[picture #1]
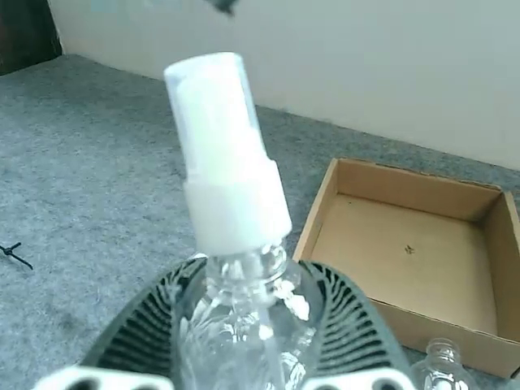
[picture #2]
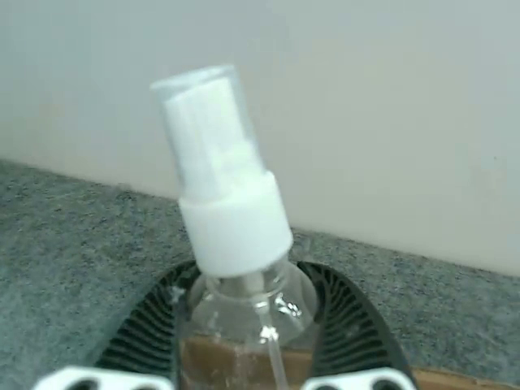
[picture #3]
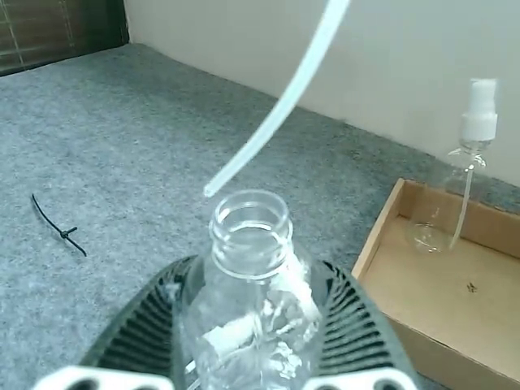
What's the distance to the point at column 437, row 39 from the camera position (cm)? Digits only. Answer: 39.4
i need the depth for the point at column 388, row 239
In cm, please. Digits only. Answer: 33.2
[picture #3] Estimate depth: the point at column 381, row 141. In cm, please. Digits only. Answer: 46.7
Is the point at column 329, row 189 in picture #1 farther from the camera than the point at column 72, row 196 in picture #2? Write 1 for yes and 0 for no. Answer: 1
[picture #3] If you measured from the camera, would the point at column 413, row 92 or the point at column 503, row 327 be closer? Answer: point at column 503, row 327
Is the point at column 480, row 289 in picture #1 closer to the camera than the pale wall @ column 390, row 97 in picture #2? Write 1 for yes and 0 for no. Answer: 0
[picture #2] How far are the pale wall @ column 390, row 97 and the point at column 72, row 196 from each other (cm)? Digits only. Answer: 24.3
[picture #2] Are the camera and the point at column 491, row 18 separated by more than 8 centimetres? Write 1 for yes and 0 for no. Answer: 1
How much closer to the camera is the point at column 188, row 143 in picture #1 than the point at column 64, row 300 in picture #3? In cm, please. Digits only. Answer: 18.1
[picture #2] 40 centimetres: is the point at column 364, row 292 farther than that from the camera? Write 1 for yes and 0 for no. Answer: 0
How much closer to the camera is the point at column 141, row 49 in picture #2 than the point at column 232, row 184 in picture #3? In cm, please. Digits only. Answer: 14.1
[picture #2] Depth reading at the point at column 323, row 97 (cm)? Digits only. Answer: 22.3
